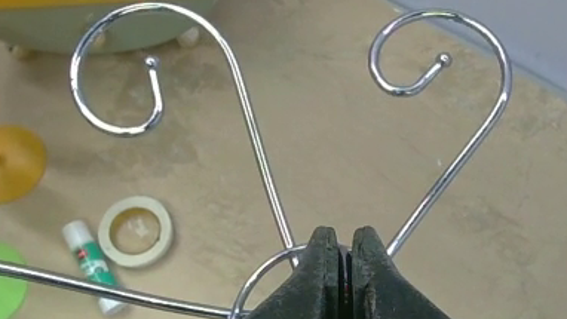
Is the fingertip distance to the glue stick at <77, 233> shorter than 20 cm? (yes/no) no
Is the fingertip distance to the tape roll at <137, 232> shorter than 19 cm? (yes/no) no
